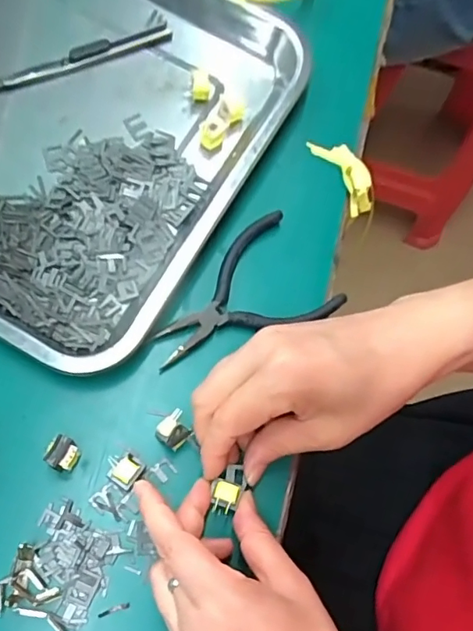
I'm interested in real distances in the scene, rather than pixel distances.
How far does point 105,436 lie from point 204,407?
0.070 meters

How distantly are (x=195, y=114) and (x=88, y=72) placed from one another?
0.261 ft

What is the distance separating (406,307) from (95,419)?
7.18 inches

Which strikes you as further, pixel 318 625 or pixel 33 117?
pixel 33 117

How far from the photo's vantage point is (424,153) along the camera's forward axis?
1436 millimetres

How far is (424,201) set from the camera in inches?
46.62

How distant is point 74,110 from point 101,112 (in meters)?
0.018

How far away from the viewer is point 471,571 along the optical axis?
241 mm

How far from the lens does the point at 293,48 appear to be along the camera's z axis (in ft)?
1.353

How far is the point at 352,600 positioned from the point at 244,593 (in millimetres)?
207

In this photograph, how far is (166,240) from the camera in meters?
0.354

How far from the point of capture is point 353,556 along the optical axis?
38.6cm

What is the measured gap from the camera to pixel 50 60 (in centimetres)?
39.9

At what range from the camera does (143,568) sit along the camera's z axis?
0.263 meters

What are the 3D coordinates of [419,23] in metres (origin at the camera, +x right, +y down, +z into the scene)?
(0.229, -0.361, 0.876)

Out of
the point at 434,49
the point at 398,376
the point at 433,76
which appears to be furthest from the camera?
the point at 433,76

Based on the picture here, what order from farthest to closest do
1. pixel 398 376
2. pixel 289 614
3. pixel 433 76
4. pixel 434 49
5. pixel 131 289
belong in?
pixel 433 76 > pixel 434 49 > pixel 131 289 > pixel 398 376 > pixel 289 614

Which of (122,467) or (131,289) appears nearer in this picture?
(122,467)

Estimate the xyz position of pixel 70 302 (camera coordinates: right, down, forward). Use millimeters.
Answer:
(-106, -5, 322)

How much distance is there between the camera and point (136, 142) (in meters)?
0.388

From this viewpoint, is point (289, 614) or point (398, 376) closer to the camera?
point (289, 614)

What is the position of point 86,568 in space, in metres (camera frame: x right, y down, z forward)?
(-0.085, 0.144, 0.255)

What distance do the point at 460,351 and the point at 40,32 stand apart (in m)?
0.353
